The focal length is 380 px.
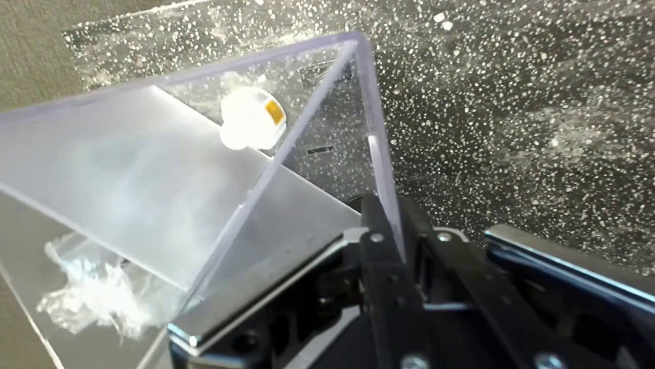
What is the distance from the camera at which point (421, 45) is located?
248mm

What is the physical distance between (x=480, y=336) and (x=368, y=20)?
8.41 inches

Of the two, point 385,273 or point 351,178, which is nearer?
point 385,273

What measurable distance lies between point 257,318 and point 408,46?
0.694 ft

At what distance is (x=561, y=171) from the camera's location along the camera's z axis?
0.271 m

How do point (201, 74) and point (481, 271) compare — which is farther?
point (201, 74)

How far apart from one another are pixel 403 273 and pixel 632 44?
24.8 cm

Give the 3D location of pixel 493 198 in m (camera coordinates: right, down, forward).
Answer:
(0.124, 0.009, 0.284)

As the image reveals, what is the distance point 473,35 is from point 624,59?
9.7 cm

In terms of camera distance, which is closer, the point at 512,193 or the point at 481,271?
the point at 481,271

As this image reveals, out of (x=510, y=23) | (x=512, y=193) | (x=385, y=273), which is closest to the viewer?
(x=385, y=273)

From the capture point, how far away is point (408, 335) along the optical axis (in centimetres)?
7.5

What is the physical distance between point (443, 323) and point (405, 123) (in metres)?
0.196

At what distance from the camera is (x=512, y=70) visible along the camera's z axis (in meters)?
0.248

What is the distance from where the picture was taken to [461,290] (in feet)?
0.316

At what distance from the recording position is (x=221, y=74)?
10.35 inches

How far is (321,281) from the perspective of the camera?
0.112 metres

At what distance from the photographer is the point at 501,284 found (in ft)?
0.310

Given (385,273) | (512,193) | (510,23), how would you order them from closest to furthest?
(385,273) < (510,23) < (512,193)

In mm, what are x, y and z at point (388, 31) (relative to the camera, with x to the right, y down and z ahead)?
(39, -101, 246)

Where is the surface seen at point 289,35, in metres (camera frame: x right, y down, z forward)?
(-0.026, -0.101, 0.252)

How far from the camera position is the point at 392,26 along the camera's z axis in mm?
245

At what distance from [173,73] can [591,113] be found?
0.951 feet
